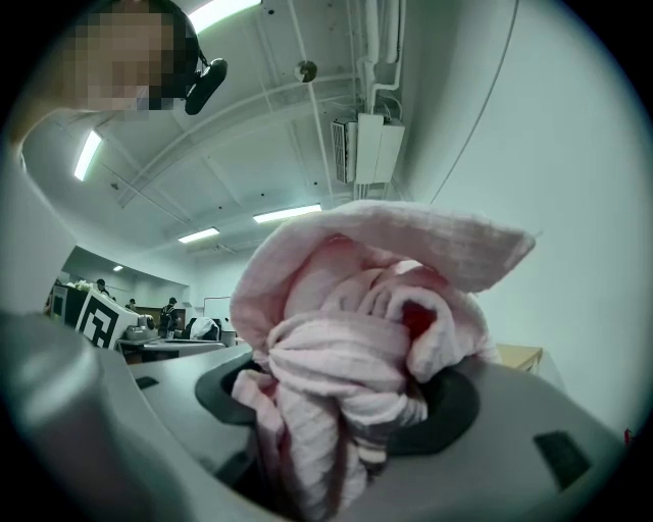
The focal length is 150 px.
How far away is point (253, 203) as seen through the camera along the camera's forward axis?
117.81 inches

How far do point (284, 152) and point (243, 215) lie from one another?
1716mm

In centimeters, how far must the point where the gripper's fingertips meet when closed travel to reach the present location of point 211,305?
493.9

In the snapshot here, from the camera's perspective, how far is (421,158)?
4.757 feet

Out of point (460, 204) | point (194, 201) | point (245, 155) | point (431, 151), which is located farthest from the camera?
point (194, 201)

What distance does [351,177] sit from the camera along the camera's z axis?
2052mm

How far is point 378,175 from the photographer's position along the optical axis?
195.1cm

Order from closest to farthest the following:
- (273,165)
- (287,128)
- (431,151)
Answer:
1. (431,151)
2. (287,128)
3. (273,165)

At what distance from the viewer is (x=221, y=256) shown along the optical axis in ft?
13.582

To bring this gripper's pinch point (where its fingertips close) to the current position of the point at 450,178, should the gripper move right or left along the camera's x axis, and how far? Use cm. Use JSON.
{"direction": "right", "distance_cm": 110.7}

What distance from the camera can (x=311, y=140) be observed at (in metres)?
1.939

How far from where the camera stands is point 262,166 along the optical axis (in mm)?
2256

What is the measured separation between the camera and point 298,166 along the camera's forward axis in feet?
7.766

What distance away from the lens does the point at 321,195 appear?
2.892 metres

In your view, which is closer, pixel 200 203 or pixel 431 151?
pixel 431 151

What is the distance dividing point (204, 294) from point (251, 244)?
7.016 ft

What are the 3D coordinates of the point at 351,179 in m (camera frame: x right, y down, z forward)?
(0.330, -1.240, 2.089)

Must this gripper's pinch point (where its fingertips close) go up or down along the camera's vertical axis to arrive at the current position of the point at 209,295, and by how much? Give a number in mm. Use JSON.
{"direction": "down", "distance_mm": 850}

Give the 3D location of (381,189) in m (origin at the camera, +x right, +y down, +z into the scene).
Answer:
(0.967, -1.400, 2.624)

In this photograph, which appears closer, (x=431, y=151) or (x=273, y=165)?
(x=431, y=151)

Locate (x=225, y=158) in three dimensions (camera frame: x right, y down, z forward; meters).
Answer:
(-1.673, -1.725, 1.947)

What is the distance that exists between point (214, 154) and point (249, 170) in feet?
2.115

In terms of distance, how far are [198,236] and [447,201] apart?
427.0 centimetres

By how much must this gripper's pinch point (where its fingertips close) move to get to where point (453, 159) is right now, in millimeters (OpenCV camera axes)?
(1089, -967, 865)

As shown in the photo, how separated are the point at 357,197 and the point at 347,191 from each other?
0.224m

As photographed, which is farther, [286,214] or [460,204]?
[286,214]

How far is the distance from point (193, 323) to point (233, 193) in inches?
97.33
